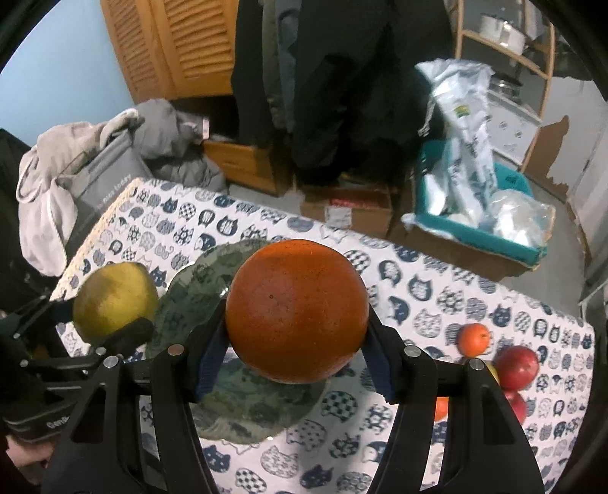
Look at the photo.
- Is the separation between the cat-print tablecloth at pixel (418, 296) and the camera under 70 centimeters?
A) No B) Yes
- B
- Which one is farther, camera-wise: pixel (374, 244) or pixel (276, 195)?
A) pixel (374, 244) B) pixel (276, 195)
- B
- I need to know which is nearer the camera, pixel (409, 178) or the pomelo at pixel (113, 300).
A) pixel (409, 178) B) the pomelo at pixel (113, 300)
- B
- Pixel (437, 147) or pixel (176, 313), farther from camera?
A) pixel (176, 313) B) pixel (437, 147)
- B
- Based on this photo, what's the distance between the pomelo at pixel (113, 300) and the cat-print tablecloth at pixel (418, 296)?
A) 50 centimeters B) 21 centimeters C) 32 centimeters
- C
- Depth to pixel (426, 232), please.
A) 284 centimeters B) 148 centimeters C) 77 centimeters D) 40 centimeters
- D
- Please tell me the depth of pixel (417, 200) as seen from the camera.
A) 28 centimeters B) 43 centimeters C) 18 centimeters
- B
